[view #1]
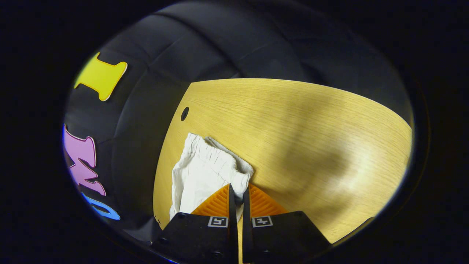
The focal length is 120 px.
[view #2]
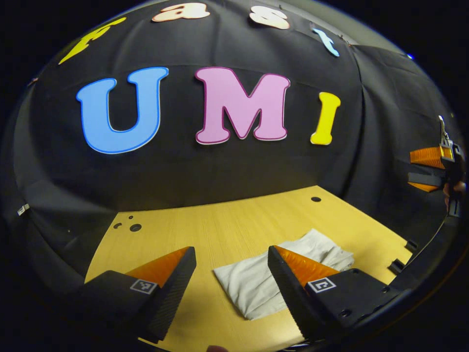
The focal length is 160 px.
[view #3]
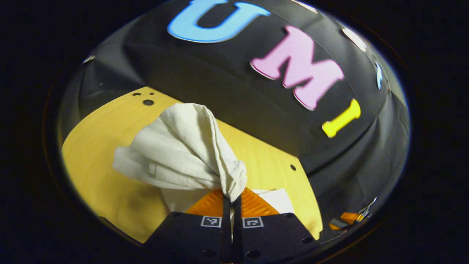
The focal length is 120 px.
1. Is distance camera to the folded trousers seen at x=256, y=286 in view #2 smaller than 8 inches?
No
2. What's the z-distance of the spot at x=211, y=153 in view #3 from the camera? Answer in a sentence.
The spot at x=211, y=153 in view #3 appears at a camera distance of 4.8 inches.
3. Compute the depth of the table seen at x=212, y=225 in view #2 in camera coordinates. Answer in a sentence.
From where the picture was taken, the table seen at x=212, y=225 in view #2 is about 21.4 inches away.
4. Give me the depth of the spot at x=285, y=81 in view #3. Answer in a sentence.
The camera depth at the spot at x=285, y=81 in view #3 is 13.1 inches.
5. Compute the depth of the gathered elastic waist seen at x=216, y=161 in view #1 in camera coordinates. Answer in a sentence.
Measured from the camera, the gathered elastic waist seen at x=216, y=161 in view #1 is 7.0 inches away.
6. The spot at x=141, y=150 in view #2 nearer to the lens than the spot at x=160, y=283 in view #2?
No
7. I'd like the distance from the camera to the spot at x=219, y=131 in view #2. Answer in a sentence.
The spot at x=219, y=131 in view #2 appears at a camera distance of 18.0 inches.
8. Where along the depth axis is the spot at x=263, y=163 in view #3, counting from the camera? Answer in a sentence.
Relative to the camera, the spot at x=263, y=163 in view #3 sits at a depth of 19.6 inches.
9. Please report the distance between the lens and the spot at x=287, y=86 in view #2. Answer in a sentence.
The photo places the spot at x=287, y=86 in view #2 at a depth of 16.6 inches.
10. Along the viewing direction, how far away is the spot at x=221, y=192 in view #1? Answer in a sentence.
The spot at x=221, y=192 in view #1 sits 4.4 inches from the camera.
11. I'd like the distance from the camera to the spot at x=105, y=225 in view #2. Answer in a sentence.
In camera coordinates, the spot at x=105, y=225 in view #2 has a depth of 18.6 inches.
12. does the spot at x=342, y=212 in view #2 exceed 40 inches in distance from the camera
No
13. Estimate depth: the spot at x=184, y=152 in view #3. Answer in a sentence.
The photo places the spot at x=184, y=152 in view #3 at a depth of 4.5 inches.
